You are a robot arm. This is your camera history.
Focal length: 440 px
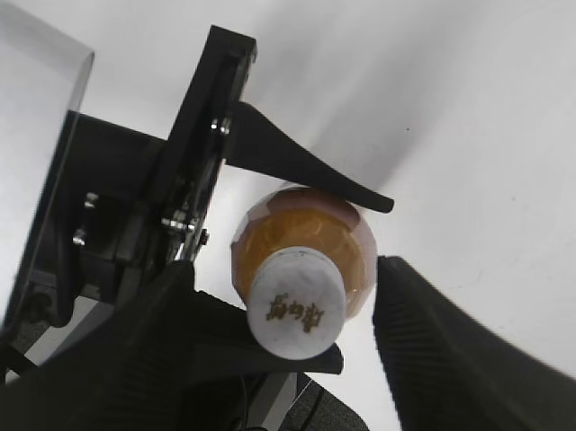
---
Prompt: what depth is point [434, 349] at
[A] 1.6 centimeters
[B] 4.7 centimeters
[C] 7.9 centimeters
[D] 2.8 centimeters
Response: [C] 7.9 centimeters

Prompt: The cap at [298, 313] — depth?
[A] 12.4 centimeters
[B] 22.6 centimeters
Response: [A] 12.4 centimeters

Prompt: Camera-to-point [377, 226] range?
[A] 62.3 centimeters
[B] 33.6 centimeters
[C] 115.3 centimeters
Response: [B] 33.6 centimeters

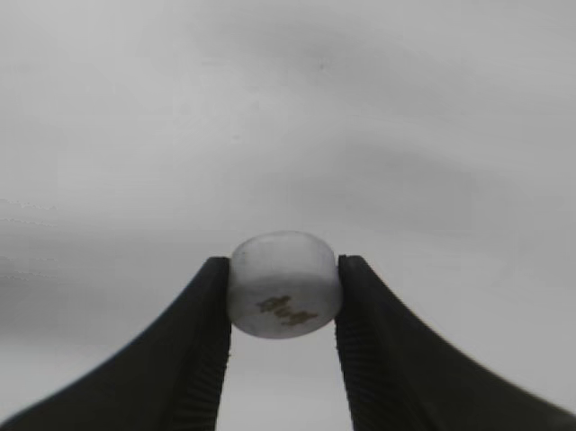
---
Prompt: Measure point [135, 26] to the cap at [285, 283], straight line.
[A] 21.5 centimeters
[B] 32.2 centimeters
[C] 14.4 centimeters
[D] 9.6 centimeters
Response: [A] 21.5 centimeters

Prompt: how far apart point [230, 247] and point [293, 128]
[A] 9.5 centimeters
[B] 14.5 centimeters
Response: [A] 9.5 centimeters

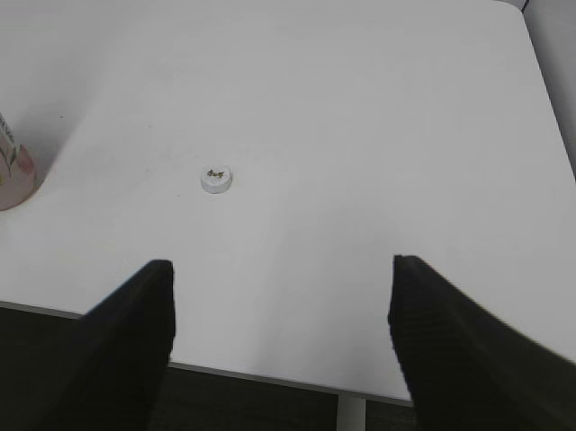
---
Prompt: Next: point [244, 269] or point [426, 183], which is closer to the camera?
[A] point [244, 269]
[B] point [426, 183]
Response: [A] point [244, 269]

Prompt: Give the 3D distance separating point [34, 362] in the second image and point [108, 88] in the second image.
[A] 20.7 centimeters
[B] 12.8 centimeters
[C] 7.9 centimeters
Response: [A] 20.7 centimeters

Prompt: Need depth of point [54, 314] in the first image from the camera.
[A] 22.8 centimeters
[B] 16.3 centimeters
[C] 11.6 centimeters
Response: [B] 16.3 centimeters

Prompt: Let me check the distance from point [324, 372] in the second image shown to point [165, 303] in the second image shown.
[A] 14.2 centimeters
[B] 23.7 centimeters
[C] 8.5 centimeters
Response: [A] 14.2 centimeters

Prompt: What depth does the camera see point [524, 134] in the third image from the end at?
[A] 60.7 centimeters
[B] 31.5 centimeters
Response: [B] 31.5 centimeters

